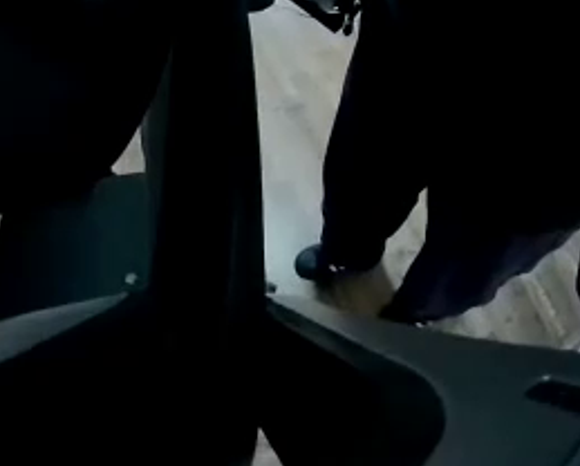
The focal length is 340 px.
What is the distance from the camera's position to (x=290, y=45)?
1.538 metres

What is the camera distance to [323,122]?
1.365 m

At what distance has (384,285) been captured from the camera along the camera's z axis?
3.698ft

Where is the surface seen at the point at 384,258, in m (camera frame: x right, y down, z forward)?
(0.304, 0.088, 1.157)

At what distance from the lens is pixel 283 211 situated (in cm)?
119.7

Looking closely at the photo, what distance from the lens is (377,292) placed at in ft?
3.676

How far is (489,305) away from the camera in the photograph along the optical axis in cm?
111.0

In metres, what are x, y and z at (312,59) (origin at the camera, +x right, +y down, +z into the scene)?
(0.141, -0.819, 1.506)

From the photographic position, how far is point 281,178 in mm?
1246

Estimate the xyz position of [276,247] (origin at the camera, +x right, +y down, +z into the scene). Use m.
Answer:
(-0.043, 0.048, 1.150)

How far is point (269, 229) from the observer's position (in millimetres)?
1168

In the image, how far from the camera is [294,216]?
1194 millimetres
